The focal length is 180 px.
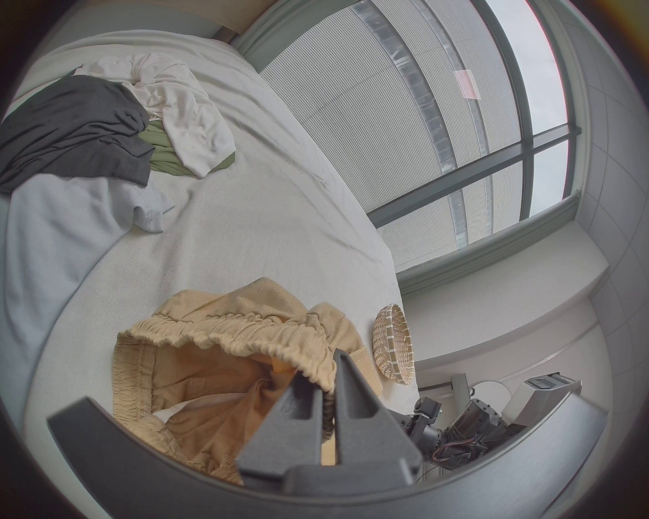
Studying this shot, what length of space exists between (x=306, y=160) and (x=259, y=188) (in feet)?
1.294

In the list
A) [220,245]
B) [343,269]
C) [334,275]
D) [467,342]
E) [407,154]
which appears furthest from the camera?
[467,342]

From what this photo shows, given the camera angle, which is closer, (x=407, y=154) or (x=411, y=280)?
(x=407, y=154)

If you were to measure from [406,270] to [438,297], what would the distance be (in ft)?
1.681

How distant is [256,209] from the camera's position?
1.037 feet

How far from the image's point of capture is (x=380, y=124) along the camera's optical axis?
0.919 m

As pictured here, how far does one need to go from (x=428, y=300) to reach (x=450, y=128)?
1.650 meters

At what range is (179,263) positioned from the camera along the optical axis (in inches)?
6.64

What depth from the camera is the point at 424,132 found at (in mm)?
921

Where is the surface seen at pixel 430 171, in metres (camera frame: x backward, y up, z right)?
(-1.129, 0.677, 0.812)

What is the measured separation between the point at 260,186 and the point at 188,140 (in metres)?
0.169

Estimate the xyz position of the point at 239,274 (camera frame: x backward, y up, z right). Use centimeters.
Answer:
(-23.9, -2.1, -12.2)

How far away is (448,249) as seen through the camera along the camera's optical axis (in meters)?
1.528

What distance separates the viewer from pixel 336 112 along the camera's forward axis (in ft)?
2.882

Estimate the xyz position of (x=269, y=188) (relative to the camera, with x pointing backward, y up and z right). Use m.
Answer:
(-0.370, 0.161, -0.124)

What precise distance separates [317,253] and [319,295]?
0.113m

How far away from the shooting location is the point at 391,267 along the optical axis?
1303 mm

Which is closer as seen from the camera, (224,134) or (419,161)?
(224,134)

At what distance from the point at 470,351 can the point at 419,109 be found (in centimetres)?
224.9

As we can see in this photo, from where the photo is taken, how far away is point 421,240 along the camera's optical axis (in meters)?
1.479

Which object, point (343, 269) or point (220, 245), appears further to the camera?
point (343, 269)

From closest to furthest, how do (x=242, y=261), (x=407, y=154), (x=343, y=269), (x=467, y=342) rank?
(x=242, y=261)
(x=343, y=269)
(x=407, y=154)
(x=467, y=342)

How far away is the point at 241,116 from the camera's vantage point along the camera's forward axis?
36.0 centimetres
